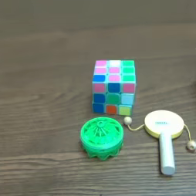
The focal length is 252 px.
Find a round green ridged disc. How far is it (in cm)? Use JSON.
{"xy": [102, 137], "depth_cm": 29.6}
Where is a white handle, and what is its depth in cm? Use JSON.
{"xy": [165, 137], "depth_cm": 30.4}
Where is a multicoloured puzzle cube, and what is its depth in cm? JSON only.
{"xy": [114, 85], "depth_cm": 32.6}
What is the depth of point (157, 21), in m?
0.601
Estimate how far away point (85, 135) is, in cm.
30.1
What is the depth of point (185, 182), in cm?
27.0
